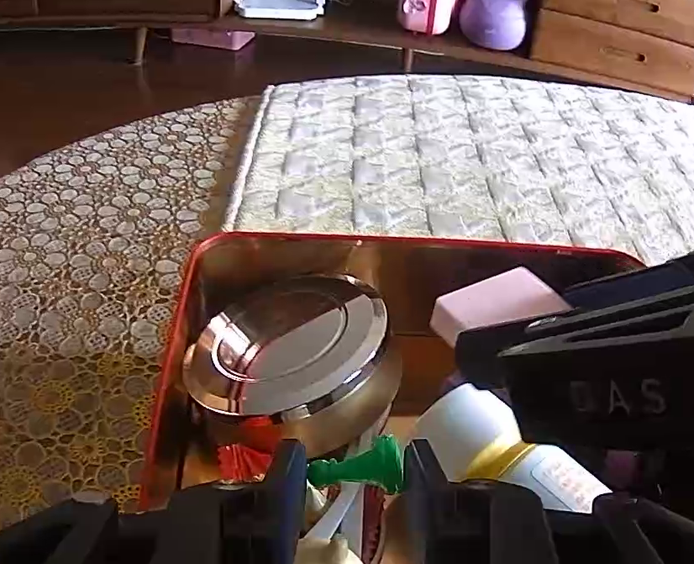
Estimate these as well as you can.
1. does the spot at [598, 243] sit closer to the lens than the spot at [23, 28] does
Answer in JSON.
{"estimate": true}
2. How much distance separates the camera from the spot at [271, 60]? Report lengths in cm. Answer in JSON.
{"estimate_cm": 178.6}
3. Judging from the image, how far is the spot at [680, 221] from the spot at [23, 28]? Report lengths in cm. Answer in JSON.
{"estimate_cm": 228.0}
4. Measured from the camera, is the spot at [414, 155] farther than the spot at [40, 146]? Answer in JSON.
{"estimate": false}
5. Is the spot at [680, 221] further away from the camera than the spot at [657, 403]? Answer in JSON.
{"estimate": true}
6. Between the spot at [40, 146] and the spot at [657, 403], how far is it? Report lengths in cm. Answer in JSON.
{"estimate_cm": 154.9}
7. Measure the straight-line distance from the spot at [271, 60] to the spot at [598, 243]. Report lengths in cm. Answer in JSON.
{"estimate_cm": 160.8}
